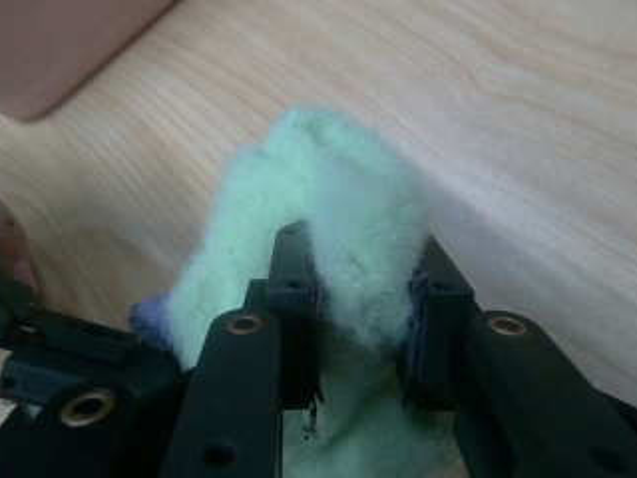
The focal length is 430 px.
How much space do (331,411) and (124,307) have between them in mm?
120

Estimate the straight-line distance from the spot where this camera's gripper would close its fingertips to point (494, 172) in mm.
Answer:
69

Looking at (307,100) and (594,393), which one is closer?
(594,393)

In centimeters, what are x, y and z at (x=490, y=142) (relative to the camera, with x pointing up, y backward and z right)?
(3.4, -15.1, 6.0)

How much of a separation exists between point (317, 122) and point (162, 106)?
148 mm

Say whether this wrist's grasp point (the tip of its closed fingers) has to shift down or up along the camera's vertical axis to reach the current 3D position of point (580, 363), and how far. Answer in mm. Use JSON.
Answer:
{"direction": "down", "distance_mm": 27}

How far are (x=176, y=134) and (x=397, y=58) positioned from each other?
10.4 cm

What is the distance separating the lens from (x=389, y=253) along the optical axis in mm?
83

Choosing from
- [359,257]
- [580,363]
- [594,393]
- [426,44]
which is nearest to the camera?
[594,393]

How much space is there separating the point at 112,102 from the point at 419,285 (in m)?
0.209

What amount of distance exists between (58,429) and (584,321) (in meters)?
0.126

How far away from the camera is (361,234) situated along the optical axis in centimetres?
8.3

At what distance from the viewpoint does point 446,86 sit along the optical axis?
166mm

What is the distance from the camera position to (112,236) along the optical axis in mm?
187

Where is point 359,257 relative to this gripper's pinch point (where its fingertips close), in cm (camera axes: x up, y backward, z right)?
(0.3, 3.0, 0.2)

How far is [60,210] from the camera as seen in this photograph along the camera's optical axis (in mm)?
204

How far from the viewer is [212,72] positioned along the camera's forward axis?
0.688 ft

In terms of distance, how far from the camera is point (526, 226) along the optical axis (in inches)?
5.37

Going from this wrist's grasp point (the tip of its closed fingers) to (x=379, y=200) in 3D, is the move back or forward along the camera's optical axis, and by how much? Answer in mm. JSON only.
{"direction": "back", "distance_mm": 28}

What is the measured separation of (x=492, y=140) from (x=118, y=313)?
155mm

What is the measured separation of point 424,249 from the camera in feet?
0.292

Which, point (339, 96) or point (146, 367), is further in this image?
point (339, 96)

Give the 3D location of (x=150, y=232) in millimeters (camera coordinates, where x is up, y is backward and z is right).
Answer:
(3, -182, -71)

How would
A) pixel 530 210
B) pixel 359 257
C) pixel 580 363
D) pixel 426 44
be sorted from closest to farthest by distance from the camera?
pixel 359 257 → pixel 580 363 → pixel 530 210 → pixel 426 44

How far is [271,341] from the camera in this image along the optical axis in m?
0.064

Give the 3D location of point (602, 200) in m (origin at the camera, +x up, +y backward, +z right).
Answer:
(0.012, -0.133, 0.086)

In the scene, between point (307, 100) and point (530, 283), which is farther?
point (307, 100)
